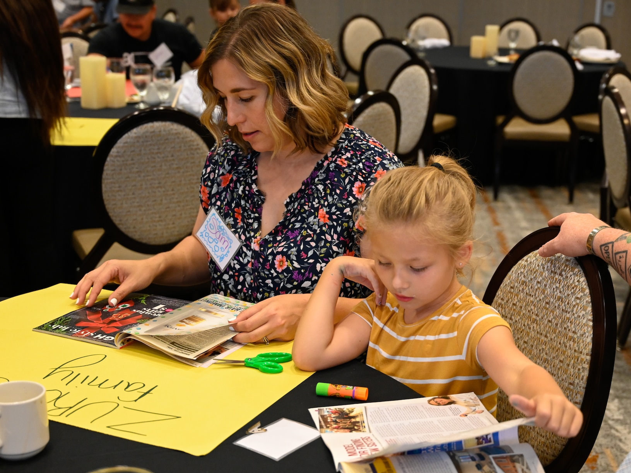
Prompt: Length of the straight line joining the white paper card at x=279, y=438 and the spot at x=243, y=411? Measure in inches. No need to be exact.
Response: 3 in

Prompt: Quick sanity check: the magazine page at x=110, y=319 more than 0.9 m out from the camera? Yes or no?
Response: Yes

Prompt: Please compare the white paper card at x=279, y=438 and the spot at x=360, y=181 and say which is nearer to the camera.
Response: The white paper card at x=279, y=438

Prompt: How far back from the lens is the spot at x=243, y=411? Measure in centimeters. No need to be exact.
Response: 139 cm

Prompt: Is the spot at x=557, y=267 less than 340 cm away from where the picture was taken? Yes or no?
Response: Yes

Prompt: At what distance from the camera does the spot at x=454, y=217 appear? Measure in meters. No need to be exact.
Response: 1.54 m

